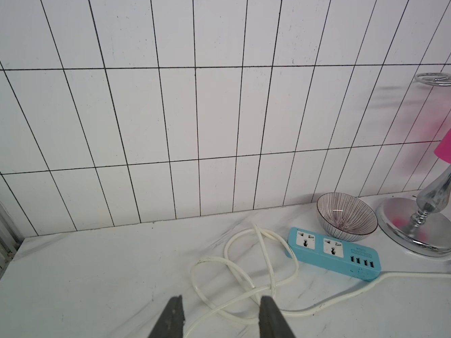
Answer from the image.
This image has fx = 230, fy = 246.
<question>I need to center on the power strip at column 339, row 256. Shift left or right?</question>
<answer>It's right for the power strip at column 339, row 256.</answer>
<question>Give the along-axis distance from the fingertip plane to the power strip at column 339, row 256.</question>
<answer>Something like 23.9 centimeters.</answer>
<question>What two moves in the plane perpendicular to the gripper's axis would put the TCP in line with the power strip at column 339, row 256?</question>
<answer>You'd move 21.7 centimeters to the right and 21.0 centimeters down.</answer>
